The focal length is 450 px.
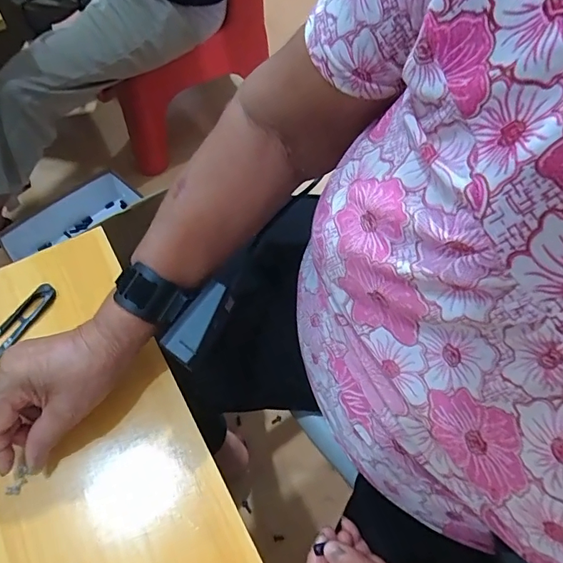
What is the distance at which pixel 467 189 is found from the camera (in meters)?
0.201

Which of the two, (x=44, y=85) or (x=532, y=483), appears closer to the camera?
(x=532, y=483)

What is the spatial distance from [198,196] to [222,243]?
1.75 inches

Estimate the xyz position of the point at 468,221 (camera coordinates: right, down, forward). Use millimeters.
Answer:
(82, -27, 205)

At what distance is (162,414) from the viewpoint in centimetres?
38.1

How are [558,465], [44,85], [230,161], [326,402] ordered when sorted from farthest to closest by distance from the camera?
1. [44,85]
2. [326,402]
3. [230,161]
4. [558,465]

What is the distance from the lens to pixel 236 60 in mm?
1086

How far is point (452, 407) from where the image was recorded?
0.843 ft

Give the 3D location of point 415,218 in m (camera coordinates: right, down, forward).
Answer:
(0.065, -0.031, 0.227)

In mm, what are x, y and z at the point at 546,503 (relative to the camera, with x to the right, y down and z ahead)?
(122, 103, 222)

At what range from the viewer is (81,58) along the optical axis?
0.788m

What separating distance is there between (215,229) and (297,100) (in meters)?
0.115

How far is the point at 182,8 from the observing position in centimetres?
85.7

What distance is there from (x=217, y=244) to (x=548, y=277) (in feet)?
0.779

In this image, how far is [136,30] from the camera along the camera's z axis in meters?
0.834

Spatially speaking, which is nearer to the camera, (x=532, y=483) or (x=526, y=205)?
(x=526, y=205)

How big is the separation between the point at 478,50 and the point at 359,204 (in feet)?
0.306

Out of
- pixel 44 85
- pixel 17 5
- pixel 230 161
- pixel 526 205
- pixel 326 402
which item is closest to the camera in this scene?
pixel 526 205

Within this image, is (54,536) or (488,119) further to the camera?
(54,536)

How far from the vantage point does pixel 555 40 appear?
17.2cm

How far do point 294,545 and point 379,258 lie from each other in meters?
0.701

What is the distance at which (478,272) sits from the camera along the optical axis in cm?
20.9

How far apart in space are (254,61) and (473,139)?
3.541ft
